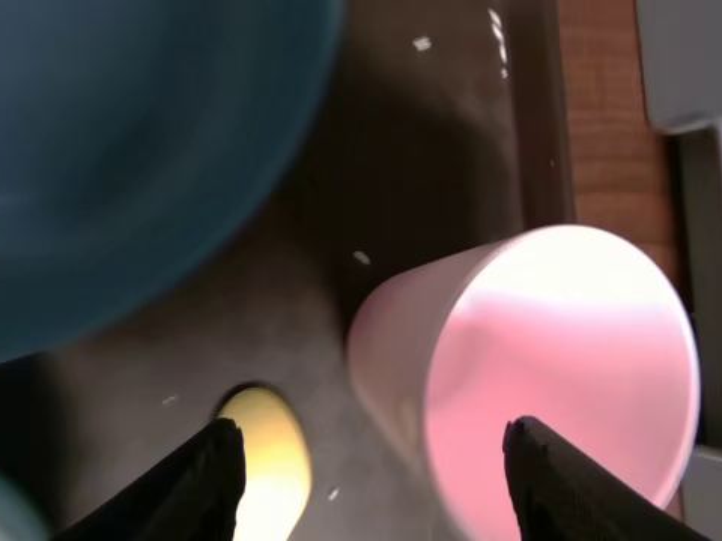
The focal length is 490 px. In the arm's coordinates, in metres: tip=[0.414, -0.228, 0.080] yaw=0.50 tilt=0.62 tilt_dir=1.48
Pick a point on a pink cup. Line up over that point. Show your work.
Pink cup: at (546, 374)
Where the gripper would land: (283, 377)
Error right in the picture ≈ 0.072 m
Error up in the picture ≈ 0.005 m
Picture right, in the arm's axes = (cos(yaw), sin(yaw)) = (cos(0.50), sin(0.50)) = (0.878, 0.479)
Picture up, in the arm's axes = (-sin(yaw), cos(yaw)) = (-0.479, 0.878)
Move = error right · picture right + error up · picture up = 0.072 · (0.878, 0.479) + 0.005 · (-0.479, 0.878) = (0.061, 0.039) m
Target = tip + move = (0.414, -0.228) + (0.061, 0.039) = (0.475, -0.189) m
Distance to move = √(0.061² + 0.039²) = 0.072 m
Lined up before moving (within 0.02 m)? 0.072 ≥ 0.02, so no
